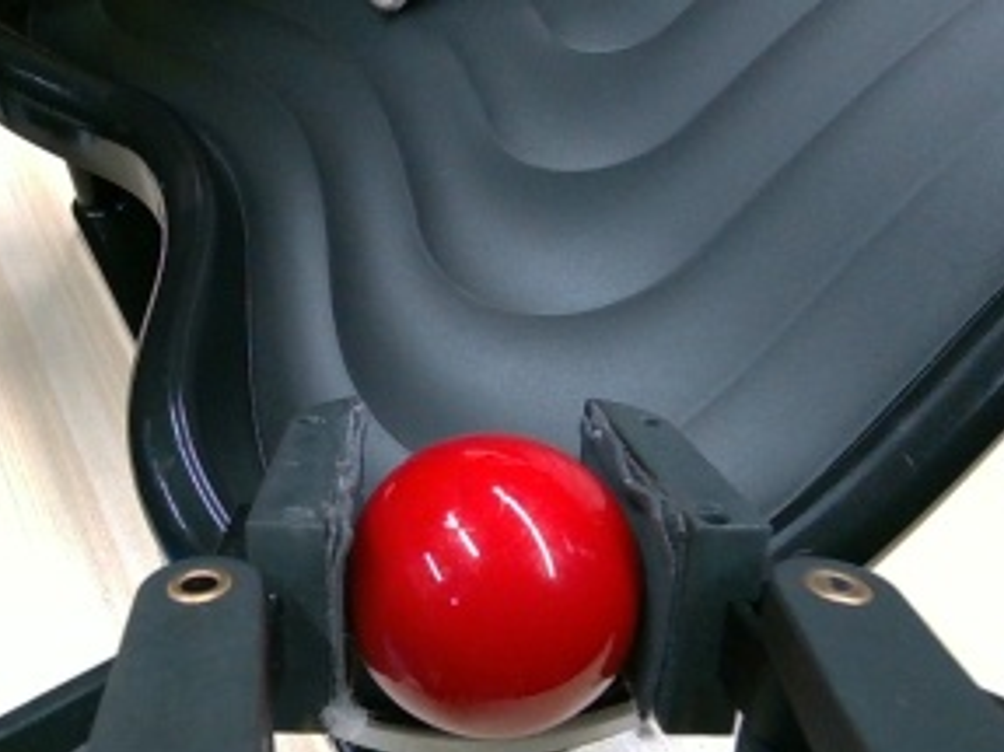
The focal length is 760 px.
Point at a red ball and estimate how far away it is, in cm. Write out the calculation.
Location: (495, 571)
Edges: (493, 435), (493, 736)
Size in the image = 736 − 435 = 301 px
True size ≈ 3.3 cm
Depth = focal length × true size / size in the image = 760 × 3.3 / 301 = 8.3 cm
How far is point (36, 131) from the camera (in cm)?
18.5
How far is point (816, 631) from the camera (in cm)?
6.3
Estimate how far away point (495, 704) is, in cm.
7.7
